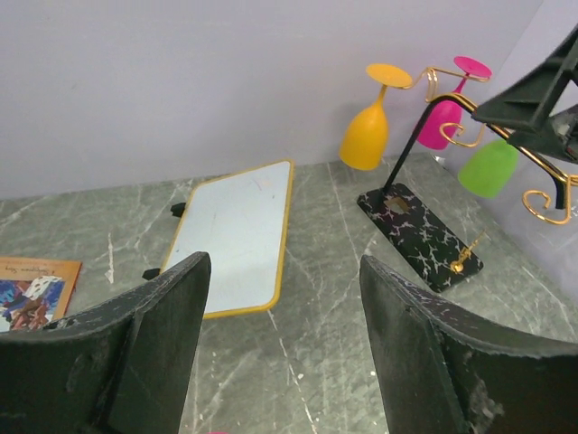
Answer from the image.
Question: Distance of pixel x=228, y=288 from the lens?
A) 18.5 in
B) 11.4 in
C) 7.1 in
D) 30.0 in
Answer: A

Question: From the camera, how far is pixel x=330, y=372?
A) 10.4 in
B) 20.5 in
C) 40.4 in
Answer: B

Question: Find the distance between pixel x=346, y=336 and the camera.
A) 5.7 in
B) 14.1 in
C) 22.1 in
D) 9.0 in
Answer: C

